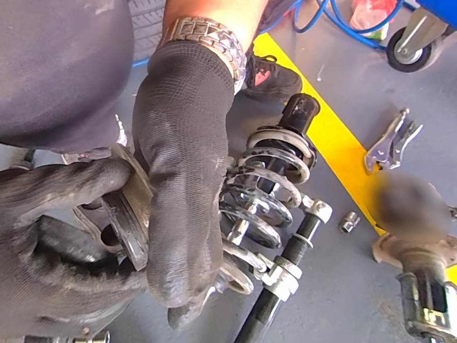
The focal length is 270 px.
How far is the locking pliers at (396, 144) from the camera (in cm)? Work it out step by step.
Opposite edges: (413, 120), (370, 173)
Physical span across the view ≈ 15.3 cm
Apparent span = √((413 − 370)² + (173 − 120)²) = 68 px
Depth = focal length × physical span / apparent span = 270 × 15.3 / 68 = 60.8 cm
